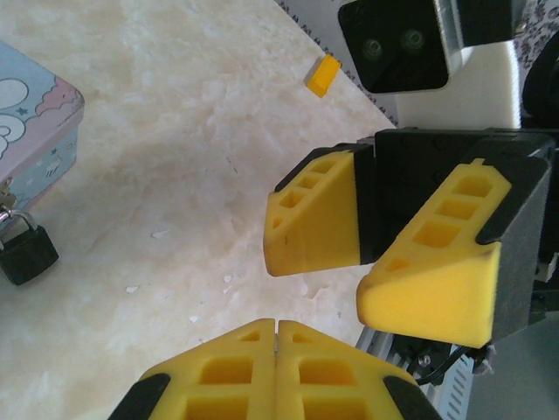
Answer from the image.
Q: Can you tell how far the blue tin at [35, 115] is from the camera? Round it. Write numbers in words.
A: Twenty-two centimetres.
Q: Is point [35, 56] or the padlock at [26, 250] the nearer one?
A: The padlock at [26, 250].
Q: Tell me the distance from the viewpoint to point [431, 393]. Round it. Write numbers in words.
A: Thirty-seven centimetres.
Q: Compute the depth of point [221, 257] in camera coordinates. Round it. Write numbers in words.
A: Thirty-two centimetres.
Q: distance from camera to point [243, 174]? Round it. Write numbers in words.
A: Thirty-eight centimetres.
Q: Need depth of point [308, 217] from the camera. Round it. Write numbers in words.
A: Fourteen centimetres.
